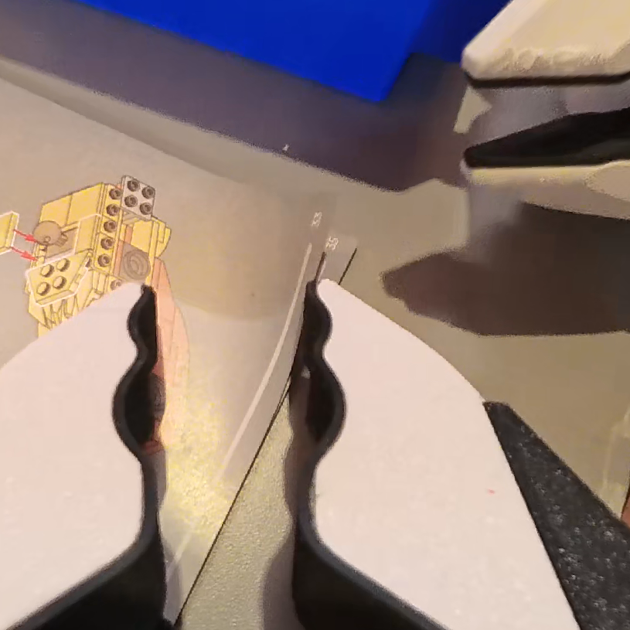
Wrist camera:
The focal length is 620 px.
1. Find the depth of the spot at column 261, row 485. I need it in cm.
Roughly 14.7 cm from the viewpoint.
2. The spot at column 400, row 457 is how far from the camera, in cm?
8.5 cm.
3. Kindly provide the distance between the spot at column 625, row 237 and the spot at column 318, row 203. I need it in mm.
Around 87 mm.
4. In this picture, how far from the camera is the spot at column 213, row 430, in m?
It's 0.147 m away.
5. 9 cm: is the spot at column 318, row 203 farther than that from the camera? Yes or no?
Yes
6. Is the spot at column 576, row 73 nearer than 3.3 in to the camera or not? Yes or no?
No
